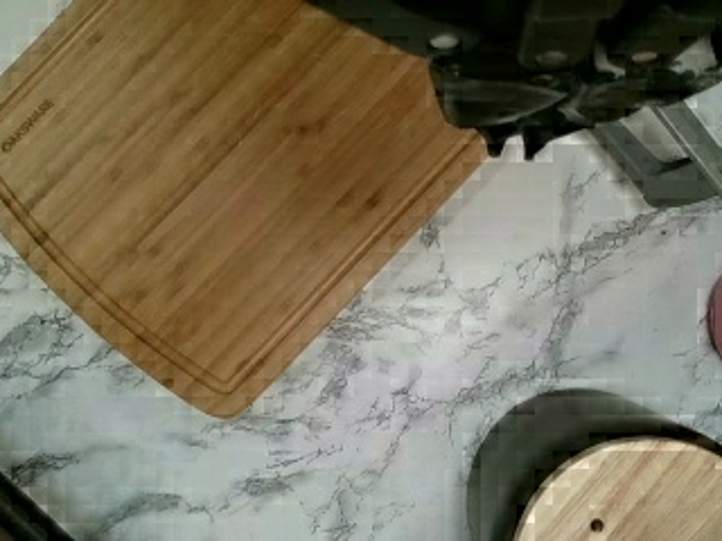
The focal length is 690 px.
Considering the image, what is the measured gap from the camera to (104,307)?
508 mm

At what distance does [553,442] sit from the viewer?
378 millimetres

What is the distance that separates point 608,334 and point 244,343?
0.857 feet

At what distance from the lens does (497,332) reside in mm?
502

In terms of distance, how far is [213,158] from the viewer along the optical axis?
50.4 centimetres

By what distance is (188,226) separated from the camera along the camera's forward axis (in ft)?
1.66

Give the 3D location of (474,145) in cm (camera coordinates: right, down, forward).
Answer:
(8.1, -8.9, 48.9)

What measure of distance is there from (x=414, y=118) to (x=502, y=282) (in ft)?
0.44

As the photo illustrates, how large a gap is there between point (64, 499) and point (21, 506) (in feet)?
0.14

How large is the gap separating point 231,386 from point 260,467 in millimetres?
64

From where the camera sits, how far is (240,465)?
511mm

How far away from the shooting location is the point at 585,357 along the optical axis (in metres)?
0.50

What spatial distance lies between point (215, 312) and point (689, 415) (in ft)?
1.14

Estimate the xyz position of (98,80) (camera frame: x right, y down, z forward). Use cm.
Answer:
(-18.9, -13.7, 51.1)

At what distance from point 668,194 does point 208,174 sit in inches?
12.50

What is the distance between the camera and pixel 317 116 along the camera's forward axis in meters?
0.50

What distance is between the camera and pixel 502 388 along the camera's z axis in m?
0.50

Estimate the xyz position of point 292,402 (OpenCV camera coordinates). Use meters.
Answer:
(-0.050, 0.096, 0.511)
